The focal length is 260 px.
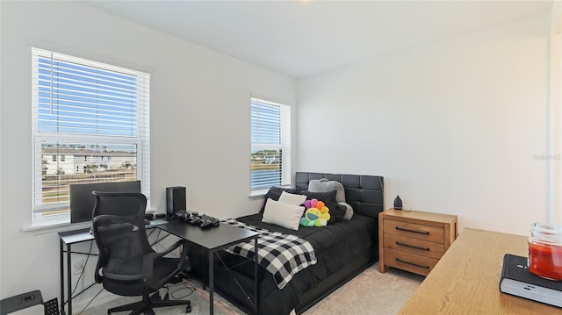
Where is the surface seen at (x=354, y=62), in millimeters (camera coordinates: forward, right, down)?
(3645, 1037, -1341)

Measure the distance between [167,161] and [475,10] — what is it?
11.0 feet

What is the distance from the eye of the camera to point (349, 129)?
3.75m

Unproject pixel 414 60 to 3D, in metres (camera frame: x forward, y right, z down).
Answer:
(3.17, 1.64, -1.20)

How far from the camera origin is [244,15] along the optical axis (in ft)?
8.00

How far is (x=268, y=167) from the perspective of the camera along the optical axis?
13.3 feet

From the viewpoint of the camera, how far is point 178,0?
2.21 metres

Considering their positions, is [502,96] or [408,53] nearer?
[502,96]

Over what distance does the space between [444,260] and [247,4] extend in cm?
237

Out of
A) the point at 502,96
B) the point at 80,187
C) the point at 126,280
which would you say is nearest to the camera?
the point at 126,280

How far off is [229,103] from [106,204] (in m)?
1.95

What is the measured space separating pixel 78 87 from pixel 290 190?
8.23 feet

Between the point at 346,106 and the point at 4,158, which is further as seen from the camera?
the point at 346,106

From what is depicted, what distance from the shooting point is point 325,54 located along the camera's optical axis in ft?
11.0

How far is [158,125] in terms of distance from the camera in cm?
276

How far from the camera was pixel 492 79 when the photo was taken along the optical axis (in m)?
2.67

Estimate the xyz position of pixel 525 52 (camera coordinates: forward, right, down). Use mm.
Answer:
(2508, 2380, -1025)

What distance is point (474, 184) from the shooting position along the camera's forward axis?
277 cm

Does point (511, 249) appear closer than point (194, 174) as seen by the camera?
Yes

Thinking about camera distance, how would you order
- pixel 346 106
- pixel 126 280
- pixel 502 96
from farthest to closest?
1. pixel 346 106
2. pixel 502 96
3. pixel 126 280

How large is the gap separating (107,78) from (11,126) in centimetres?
83

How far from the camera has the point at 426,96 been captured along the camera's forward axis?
3088mm

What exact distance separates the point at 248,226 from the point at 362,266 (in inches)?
55.1
